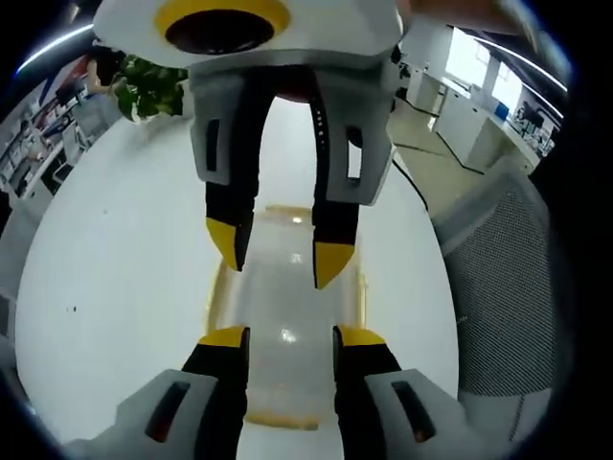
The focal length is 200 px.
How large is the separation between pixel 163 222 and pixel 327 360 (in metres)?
0.291

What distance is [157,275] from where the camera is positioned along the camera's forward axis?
0.704ft

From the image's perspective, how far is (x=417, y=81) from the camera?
204.7cm

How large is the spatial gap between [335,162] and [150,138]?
24.13 inches

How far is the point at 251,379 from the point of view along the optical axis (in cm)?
16.0

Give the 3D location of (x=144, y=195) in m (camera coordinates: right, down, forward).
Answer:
(-0.295, -0.069, 0.296)

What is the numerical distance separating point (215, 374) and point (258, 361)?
5.40 inches

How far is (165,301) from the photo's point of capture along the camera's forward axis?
0.647 feet

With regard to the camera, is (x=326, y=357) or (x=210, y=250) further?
(x=210, y=250)

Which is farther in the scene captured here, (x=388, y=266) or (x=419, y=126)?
(x=419, y=126)

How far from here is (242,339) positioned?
89mm

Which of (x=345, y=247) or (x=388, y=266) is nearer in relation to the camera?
(x=345, y=247)

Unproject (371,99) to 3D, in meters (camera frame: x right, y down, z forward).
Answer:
(0.027, -0.051, 0.062)

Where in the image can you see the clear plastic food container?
(288, 326)

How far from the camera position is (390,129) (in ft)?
6.470

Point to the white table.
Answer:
(116,288)

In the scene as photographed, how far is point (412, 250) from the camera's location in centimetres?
24.5

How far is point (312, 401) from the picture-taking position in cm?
14.8

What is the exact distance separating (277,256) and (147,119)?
76.8cm
